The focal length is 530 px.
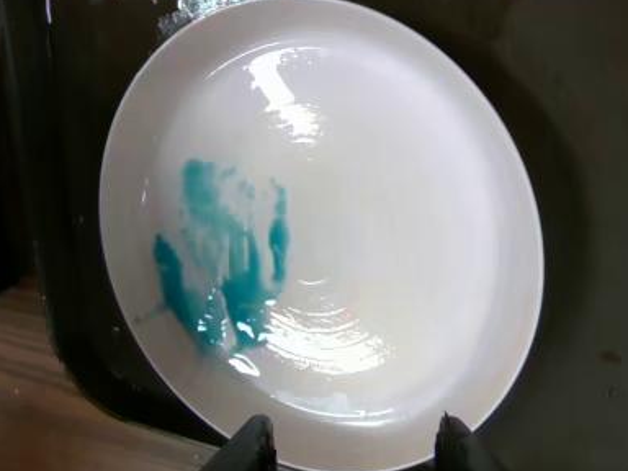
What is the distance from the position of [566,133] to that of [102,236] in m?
0.199

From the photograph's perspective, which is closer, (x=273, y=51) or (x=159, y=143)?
(x=273, y=51)

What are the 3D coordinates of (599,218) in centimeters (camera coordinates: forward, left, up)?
(16.9, -9.5, 0.6)

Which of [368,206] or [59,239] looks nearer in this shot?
[368,206]

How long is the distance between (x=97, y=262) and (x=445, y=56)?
20.5cm

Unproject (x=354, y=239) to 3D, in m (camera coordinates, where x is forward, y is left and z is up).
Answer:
(0.209, -0.016, -0.002)

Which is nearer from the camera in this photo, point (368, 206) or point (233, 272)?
point (368, 206)

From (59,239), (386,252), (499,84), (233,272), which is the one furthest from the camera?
(59,239)

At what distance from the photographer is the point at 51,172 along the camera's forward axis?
0.273m

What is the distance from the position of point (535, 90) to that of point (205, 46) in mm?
121

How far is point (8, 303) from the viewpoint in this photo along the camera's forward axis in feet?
1.069

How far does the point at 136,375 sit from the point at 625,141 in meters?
0.255

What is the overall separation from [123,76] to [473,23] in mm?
156

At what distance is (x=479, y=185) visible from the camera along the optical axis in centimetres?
18.1

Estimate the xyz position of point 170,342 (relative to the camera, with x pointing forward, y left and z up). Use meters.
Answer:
(0.258, 0.068, -0.051)

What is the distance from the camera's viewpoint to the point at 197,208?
9.37 inches

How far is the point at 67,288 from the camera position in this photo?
287mm

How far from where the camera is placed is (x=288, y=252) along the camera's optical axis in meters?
0.223

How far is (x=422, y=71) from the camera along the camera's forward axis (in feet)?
0.577

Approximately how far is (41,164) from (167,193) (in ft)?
0.245

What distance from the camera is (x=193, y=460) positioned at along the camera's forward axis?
0.288m

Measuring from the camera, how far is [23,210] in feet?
0.967

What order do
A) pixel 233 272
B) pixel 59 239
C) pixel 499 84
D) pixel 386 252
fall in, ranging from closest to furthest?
1. pixel 499 84
2. pixel 386 252
3. pixel 233 272
4. pixel 59 239
